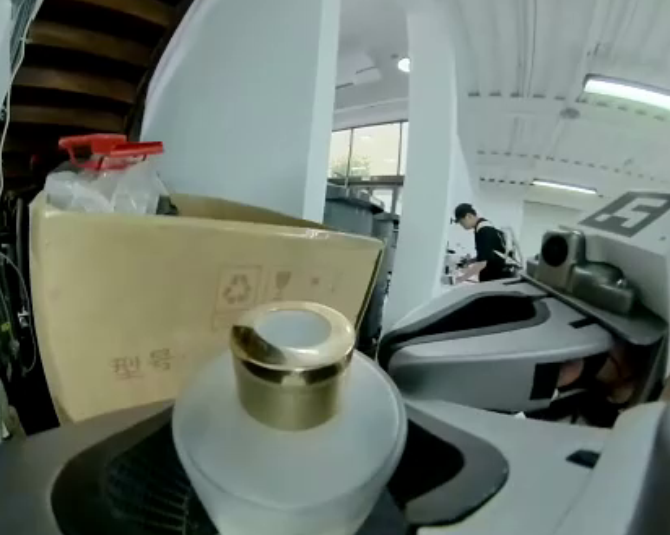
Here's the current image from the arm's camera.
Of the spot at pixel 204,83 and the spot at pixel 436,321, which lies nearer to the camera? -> the spot at pixel 436,321
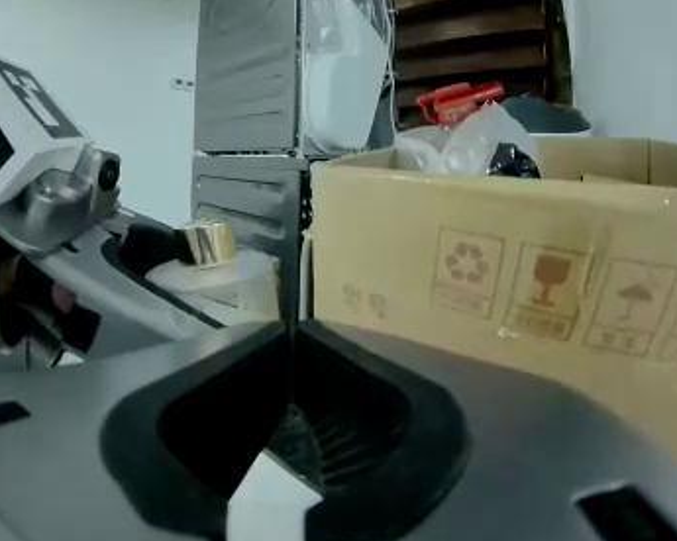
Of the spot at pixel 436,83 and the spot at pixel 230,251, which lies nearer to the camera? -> the spot at pixel 230,251
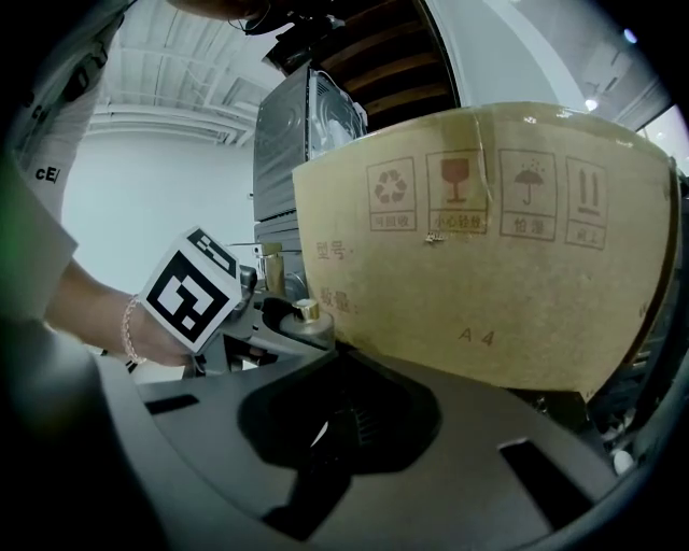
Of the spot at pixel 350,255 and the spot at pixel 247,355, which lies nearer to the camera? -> the spot at pixel 247,355
